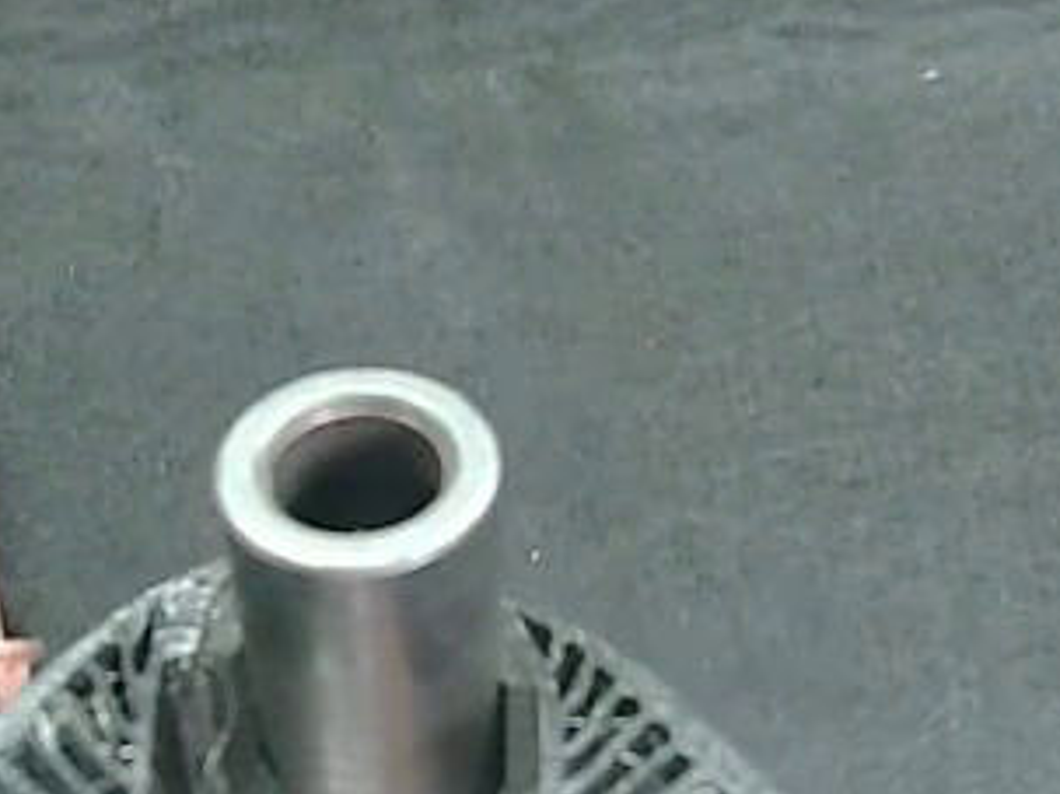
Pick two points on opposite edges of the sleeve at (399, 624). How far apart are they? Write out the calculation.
Physical size ≈ 1.8 cm
Edge pixels: (243, 624), (502, 624)
Apparent size = 502 - 243 = 259 px
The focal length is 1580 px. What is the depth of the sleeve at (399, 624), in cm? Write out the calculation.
Distance from the camera = focal length · physical size / apparent size = 1580 · 1.8 / 259 = 11.0 cm
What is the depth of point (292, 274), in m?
0.255
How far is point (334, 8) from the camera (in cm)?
26.4
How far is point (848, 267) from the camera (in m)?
0.268
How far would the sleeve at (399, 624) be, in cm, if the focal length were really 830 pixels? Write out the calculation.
Distance from the camera = focal length · physical size / apparent size = 830 · 1.8 / 259 = 5.8 cm
